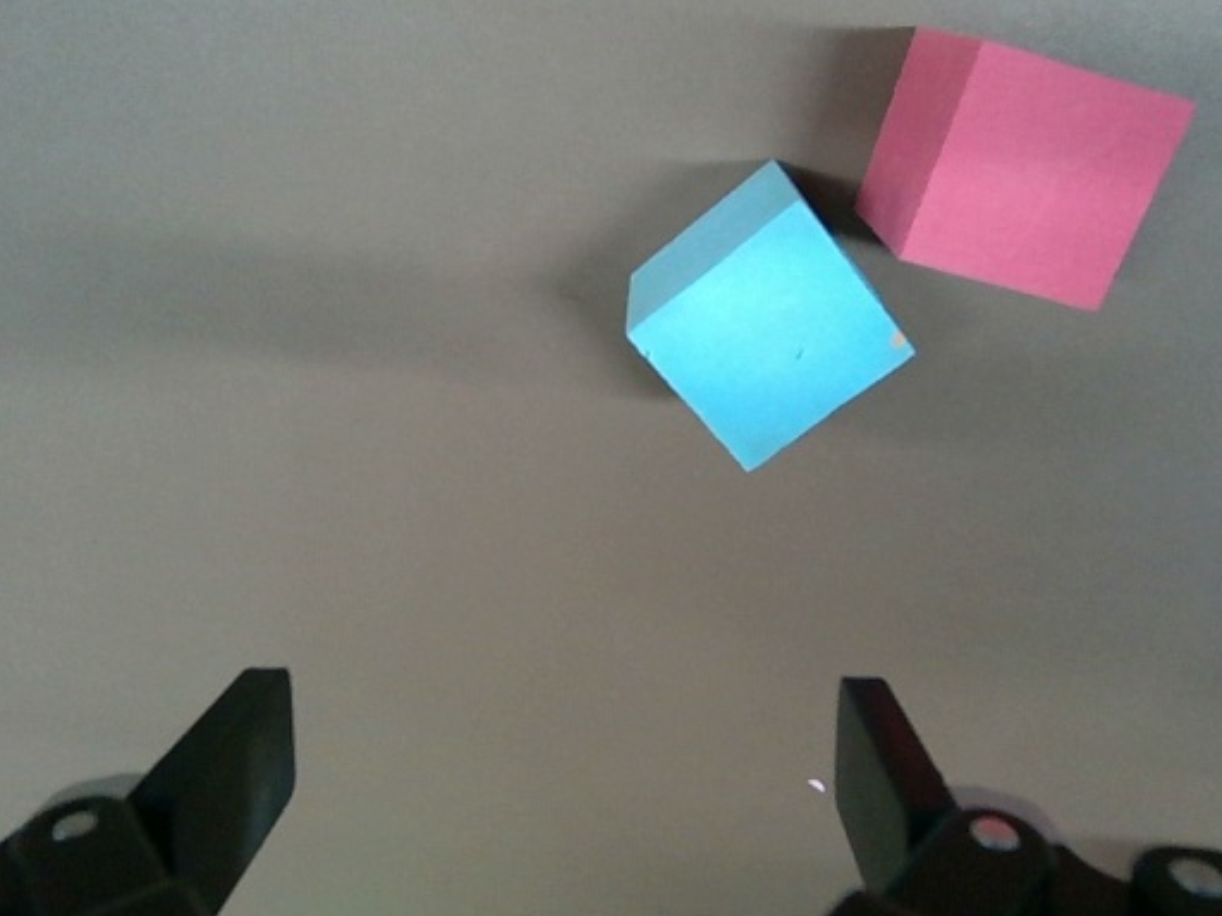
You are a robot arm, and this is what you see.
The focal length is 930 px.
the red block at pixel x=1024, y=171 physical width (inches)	3
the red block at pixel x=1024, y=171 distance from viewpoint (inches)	10
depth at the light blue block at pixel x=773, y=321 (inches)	10
